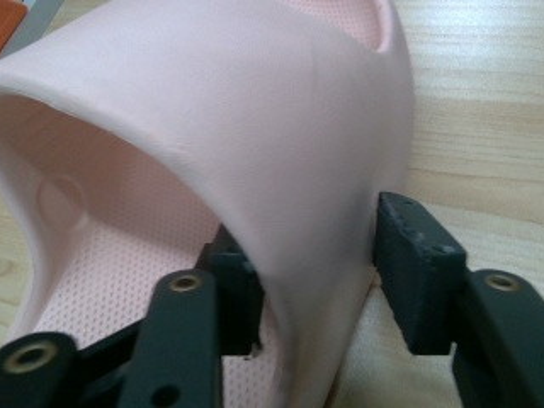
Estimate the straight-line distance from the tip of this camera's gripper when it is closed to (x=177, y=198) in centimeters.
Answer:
5.3

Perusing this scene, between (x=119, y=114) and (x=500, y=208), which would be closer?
(x=119, y=114)

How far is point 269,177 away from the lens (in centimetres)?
7.4

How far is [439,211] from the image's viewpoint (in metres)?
0.126

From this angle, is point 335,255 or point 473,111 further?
point 473,111

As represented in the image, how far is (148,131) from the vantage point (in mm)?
66

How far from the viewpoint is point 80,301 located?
11.6 cm

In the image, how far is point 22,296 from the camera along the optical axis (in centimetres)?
15.3

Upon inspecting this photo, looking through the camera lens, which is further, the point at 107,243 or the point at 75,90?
the point at 107,243

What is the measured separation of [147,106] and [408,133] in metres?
0.101

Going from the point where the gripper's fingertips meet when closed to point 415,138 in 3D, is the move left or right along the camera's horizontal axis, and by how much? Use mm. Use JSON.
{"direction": "right", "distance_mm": 40}

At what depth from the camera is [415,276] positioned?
0.071 metres

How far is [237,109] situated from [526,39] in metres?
0.140

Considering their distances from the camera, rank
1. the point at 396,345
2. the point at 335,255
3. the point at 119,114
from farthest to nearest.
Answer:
the point at 396,345 > the point at 335,255 > the point at 119,114

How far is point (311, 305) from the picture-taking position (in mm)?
83

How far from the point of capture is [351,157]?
0.091 metres

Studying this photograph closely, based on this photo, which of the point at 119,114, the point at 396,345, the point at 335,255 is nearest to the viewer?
the point at 119,114

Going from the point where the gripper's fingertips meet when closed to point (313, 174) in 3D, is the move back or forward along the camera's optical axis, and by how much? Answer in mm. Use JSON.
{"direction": "back", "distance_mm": 30}

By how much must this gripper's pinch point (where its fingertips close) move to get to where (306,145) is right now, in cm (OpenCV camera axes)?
(-0.7, -1.9, -3.1)

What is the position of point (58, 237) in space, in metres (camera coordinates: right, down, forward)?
(-0.064, 0.010, 0.114)

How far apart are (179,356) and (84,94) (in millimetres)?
49

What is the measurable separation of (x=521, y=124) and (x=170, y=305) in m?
0.137

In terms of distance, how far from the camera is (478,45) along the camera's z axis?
14.9 centimetres

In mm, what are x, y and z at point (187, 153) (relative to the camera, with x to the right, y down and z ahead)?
(-15, -9, 67)

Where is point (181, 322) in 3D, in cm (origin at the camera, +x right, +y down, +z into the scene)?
(-1.4, 1.9, 5.9)

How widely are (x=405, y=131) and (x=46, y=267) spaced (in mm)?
127
